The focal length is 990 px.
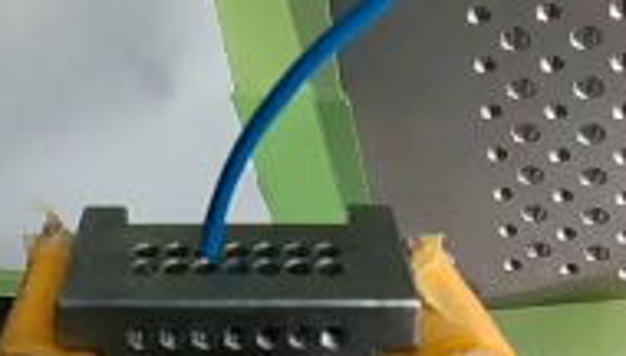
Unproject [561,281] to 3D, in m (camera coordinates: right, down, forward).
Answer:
(0.094, 0.039, 0.392)

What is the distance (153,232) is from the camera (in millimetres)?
125

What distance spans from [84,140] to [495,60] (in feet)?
0.576

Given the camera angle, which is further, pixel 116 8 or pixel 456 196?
pixel 456 196

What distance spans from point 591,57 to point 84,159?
21.0 centimetres

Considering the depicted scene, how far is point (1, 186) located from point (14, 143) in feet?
0.116

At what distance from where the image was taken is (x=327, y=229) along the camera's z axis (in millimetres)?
127

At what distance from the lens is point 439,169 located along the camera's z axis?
36.3cm

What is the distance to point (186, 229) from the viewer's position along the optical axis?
0.414 feet

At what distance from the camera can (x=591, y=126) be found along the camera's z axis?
33.7cm

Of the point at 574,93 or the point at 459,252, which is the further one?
the point at 459,252

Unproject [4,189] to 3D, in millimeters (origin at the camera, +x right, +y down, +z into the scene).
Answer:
(-142, 6, 448)

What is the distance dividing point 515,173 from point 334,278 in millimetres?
247

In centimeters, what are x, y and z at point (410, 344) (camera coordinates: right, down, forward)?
(1.1, 1.9, 11.7)

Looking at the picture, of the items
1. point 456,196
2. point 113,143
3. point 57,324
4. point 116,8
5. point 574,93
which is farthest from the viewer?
point 113,143

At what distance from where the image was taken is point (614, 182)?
347mm

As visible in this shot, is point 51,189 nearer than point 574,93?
No

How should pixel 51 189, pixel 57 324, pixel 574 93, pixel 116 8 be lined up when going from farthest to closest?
1. pixel 51 189
2. pixel 116 8
3. pixel 574 93
4. pixel 57 324

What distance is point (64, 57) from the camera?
0.373 metres

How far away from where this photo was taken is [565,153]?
0.347 m

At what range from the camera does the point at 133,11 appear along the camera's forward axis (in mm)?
345

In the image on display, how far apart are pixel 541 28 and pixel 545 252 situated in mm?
108

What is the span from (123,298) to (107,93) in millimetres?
279
